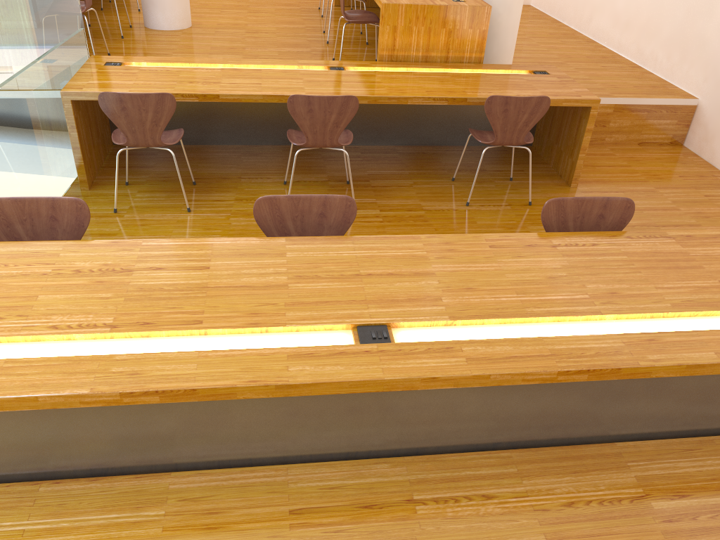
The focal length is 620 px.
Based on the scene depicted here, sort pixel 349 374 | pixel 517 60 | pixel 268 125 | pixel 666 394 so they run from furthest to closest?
1. pixel 517 60
2. pixel 268 125
3. pixel 666 394
4. pixel 349 374

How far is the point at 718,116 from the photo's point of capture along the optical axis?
4.62m

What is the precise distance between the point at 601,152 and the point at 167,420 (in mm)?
4102

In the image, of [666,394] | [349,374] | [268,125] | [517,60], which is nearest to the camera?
[349,374]

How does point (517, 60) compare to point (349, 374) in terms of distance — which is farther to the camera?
point (517, 60)

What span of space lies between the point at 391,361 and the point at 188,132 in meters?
3.21

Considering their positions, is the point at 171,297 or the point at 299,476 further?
the point at 171,297

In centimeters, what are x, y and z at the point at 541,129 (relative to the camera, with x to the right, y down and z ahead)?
(134, -104, 463)

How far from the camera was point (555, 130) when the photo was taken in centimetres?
440

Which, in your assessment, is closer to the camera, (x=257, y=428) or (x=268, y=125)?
(x=257, y=428)

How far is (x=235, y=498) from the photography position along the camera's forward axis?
1687 mm

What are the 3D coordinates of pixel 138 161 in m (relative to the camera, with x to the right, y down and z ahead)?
(-1.48, -0.73, 4.16)

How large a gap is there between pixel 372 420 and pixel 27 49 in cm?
359

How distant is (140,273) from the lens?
201 centimetres

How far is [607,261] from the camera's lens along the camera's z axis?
2.23m

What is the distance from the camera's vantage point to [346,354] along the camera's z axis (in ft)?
5.68

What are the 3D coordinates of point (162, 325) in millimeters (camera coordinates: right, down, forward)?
(-567, 161, 1794)

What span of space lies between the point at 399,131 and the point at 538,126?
3.47 ft

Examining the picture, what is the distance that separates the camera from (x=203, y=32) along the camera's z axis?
18.7 feet

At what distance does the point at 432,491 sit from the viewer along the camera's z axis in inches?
68.6

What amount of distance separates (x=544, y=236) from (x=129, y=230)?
2219 millimetres

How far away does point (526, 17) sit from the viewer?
23.5 feet

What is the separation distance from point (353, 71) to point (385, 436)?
290 centimetres
